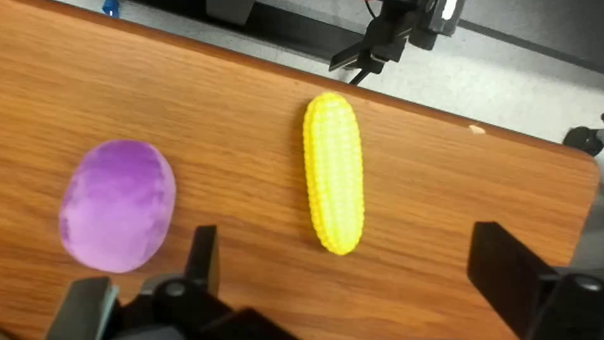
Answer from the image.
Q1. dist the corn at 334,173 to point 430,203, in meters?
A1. 0.078 m

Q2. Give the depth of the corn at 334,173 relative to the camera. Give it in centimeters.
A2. 27.3 cm

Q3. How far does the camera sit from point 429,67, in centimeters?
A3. 102.1 cm

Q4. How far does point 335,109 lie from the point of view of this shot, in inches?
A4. 10.7 in

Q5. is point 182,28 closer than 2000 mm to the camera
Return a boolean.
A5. true

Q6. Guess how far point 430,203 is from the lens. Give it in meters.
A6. 0.311 m

